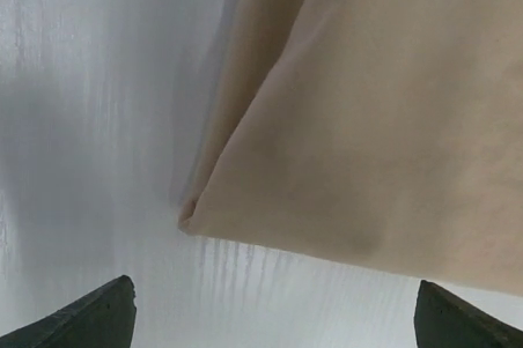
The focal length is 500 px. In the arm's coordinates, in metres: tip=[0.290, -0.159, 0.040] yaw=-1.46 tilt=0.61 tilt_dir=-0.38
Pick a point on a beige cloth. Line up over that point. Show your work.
Beige cloth: at (484, 127)
Where the gripper would land: (244, 251)
Offset right in the image ≈ 0.075 m
Offset up in the image ≈ 0.045 m
Image right, in the arm's axes = (cos(yaw), sin(yaw)) = (cos(-1.46), sin(-1.46)) = (0.111, -0.994)
Image up, in the arm's axes = (-sin(yaw), cos(yaw)) = (0.994, 0.111)
Move = offset right * image right + offset up * image up = 0.075 * (0.111, -0.994) + 0.045 * (0.994, 0.111) = (0.053, -0.070) m
Goal = tip + move = (0.290, -0.159) + (0.053, -0.070) = (0.343, -0.229) m
Distance to move = sqrt(0.053^2 + (-0.070)^2) = 0.088 m
Lined up before moving (within 0.02 m)? 0.088 >= 0.02, so no
